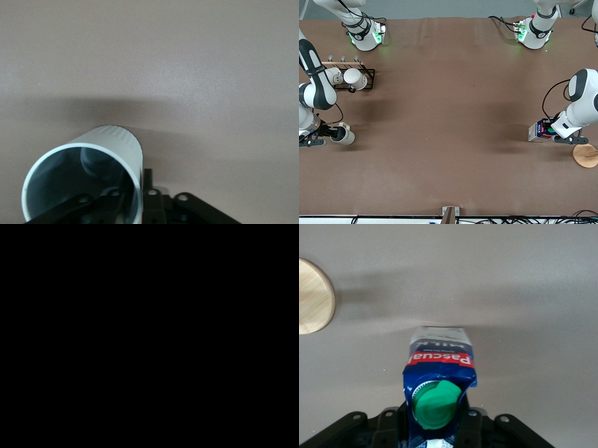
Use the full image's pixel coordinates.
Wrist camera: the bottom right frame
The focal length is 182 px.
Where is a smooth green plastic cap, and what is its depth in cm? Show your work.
Pixel: (435, 405)
Edges: (427, 429), (440, 381)
Span in the image = sqrt((440 - 427)^2 + (429 - 381)^2) = 50 px
True span: about 3.1 cm
Distance from the camera = focal length * true span / span in the image = 182 * 3.1 / 50 = 11.3 cm
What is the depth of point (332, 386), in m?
0.32
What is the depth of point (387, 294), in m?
0.28
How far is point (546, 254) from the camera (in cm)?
27.1
